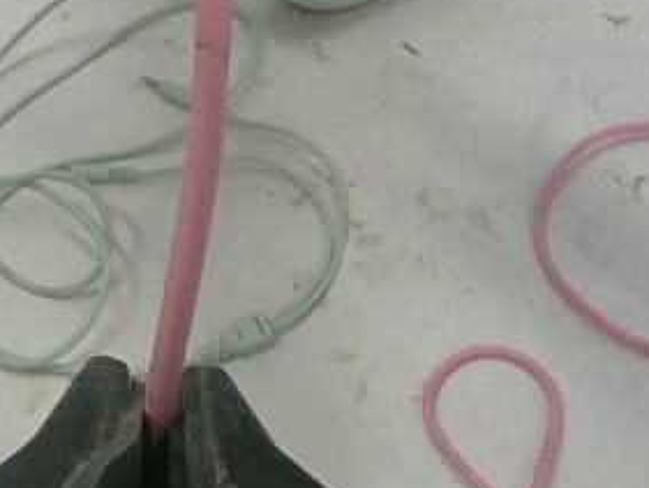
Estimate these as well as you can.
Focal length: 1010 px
Q1. i need the depth for pixel (583, 181)
A1. approximately 431 mm

Q2. Depth reading at pixel (144, 197)?
A2. approximately 460 mm

Q3. Please identify which of pixel (347, 345) and pixel (114, 179) is nearest the camera.
A3. pixel (347, 345)

